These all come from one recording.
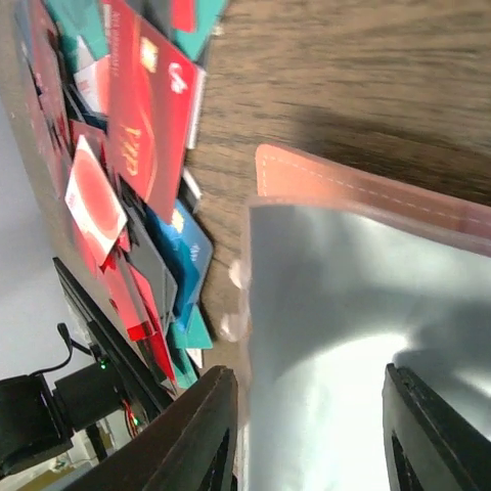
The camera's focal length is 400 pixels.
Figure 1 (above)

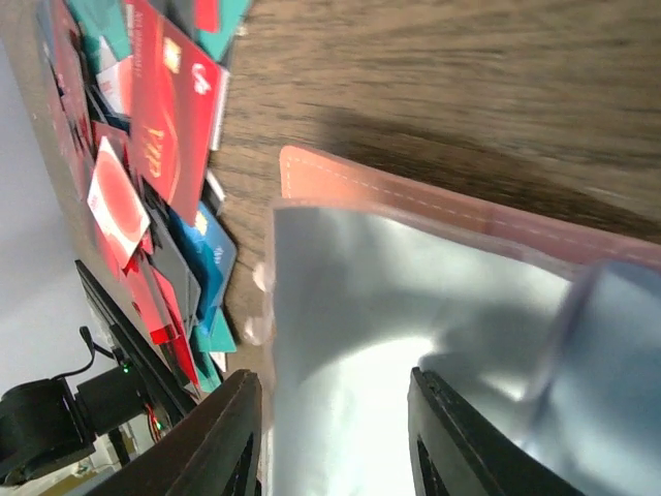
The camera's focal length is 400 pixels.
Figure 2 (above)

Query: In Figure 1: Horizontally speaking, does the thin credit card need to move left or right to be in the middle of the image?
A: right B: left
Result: A
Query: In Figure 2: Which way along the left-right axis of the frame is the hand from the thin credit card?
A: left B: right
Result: B
